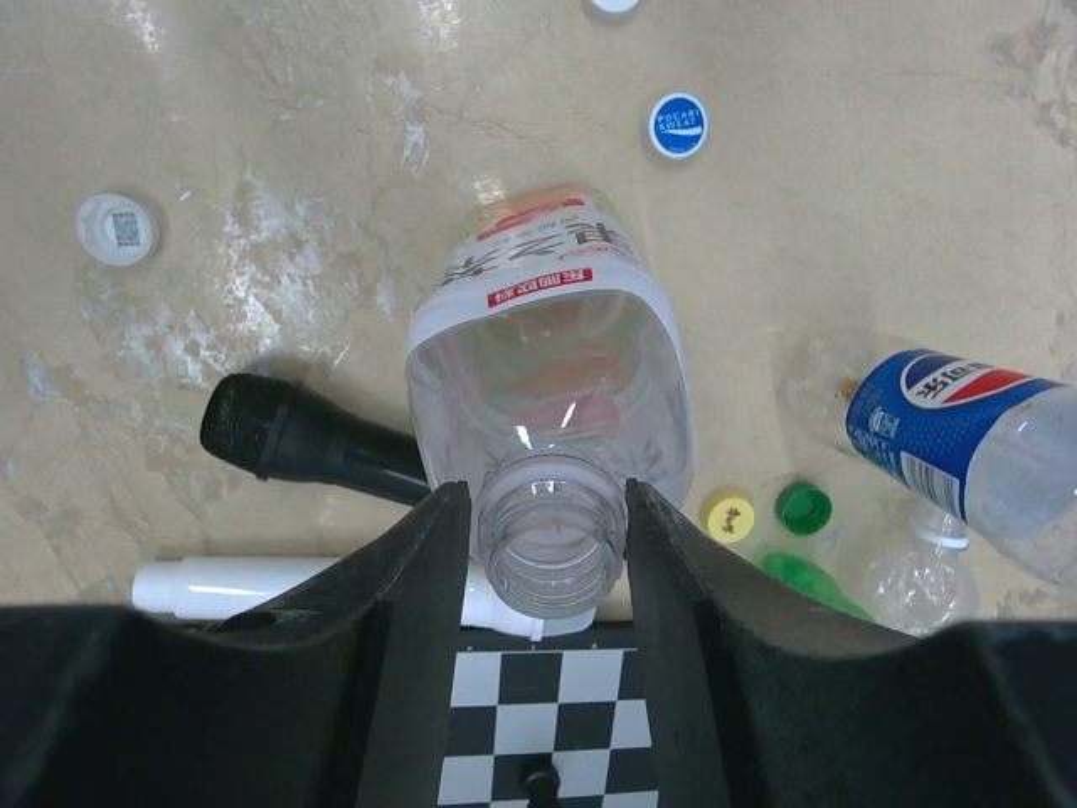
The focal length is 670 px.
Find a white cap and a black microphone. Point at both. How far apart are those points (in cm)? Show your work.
White cap: pixel (118, 231), depth ≈ 30.0 cm
Black microphone: pixel (271, 428), depth ≈ 29.0 cm
Difference across the image ≈ 11.7 cm
Depth difference = 30.0 - 29.0 = 1.0 cm
Distance = √(difference across the image² + depth difference²) = √(11.7² + 1.0²) = 11.7 cm
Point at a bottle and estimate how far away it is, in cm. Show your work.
Location: (978, 436)
Opposite edges: (922, 493), (1000, 369)
Size in pixels = √((1000 - 922)² + (493 - 369)²) = 146 px
Physical size ≈ 5.7 cm
Distance from the camera = focal length × physical size / size in pixels = 670 × 5.7 / 146 = 26.2 cm
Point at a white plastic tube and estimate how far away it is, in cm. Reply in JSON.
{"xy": [222, 588], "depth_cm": 32.9}
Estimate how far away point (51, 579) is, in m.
0.342
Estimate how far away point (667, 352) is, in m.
0.163
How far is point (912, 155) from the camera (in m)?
0.347
